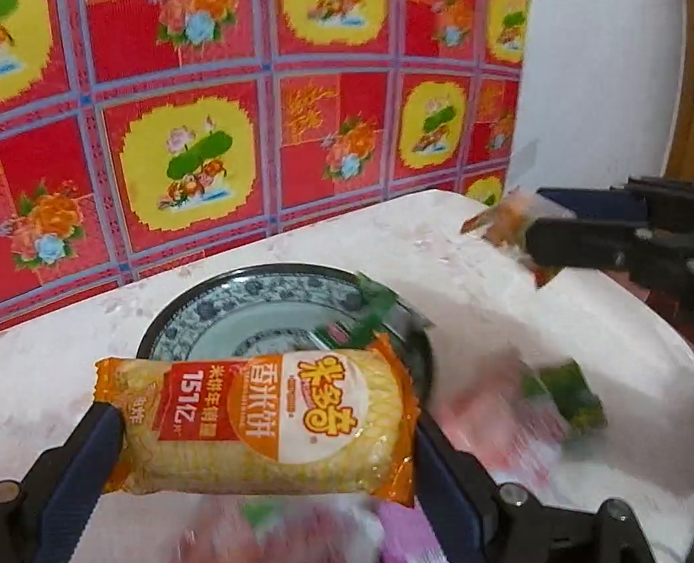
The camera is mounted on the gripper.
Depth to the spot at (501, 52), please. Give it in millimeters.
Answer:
467 millimeters.
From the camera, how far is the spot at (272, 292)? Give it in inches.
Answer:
11.5 inches.
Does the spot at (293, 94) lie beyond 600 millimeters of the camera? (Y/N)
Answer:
N.
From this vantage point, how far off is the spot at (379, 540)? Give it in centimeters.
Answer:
14.8 centimeters.
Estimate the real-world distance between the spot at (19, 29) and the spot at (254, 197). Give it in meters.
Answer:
0.248 meters.
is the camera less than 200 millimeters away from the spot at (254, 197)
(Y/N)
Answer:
N.
